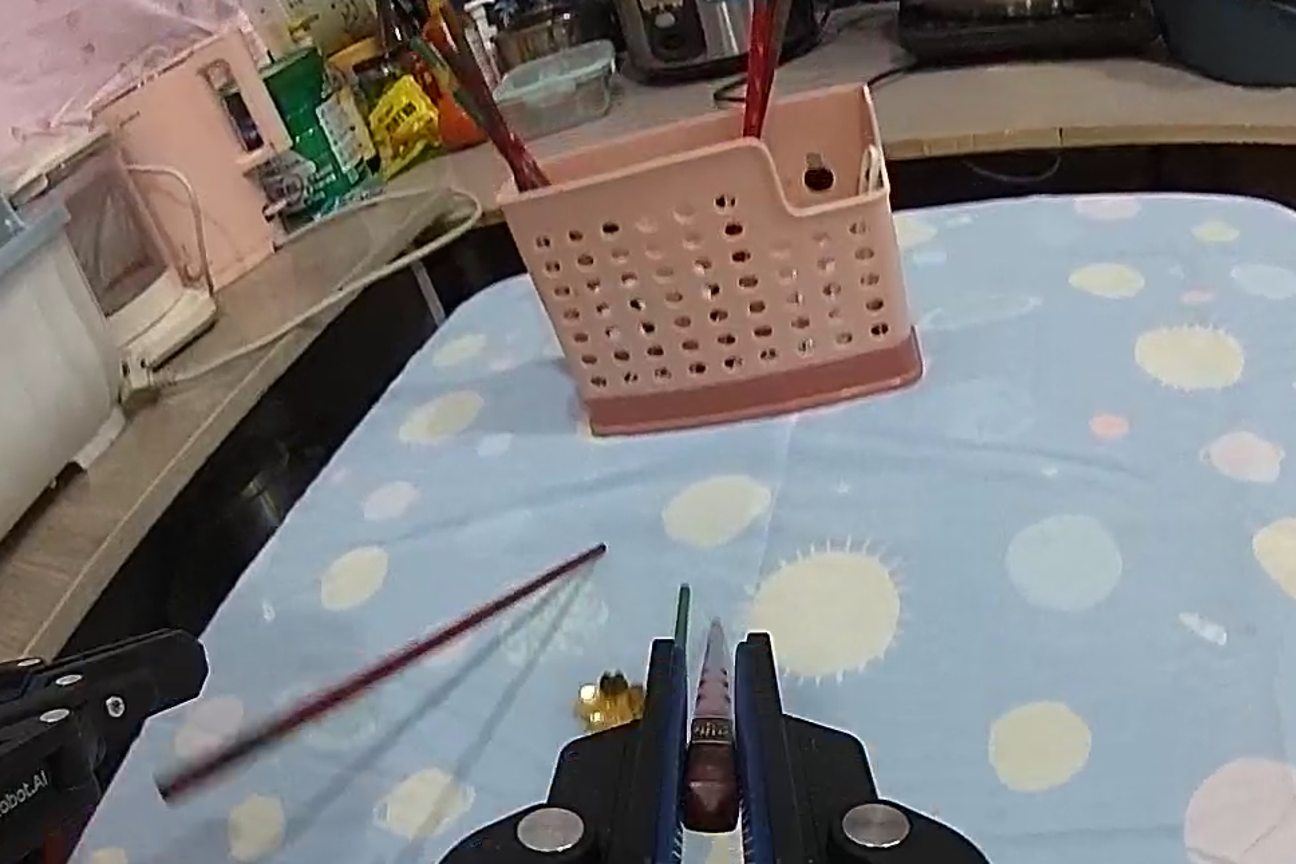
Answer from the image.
depth reading for the pink perforated basket (inches)	15.3
depth reading for the dark chopstick near x=390, y=665 (inches)	14.3
the pink perforated basket width estimate (inches)	7.0
straight-line distance the pink perforated basket near x=710, y=272 to the dark chopstick near x=390, y=665 (inches)	9.5
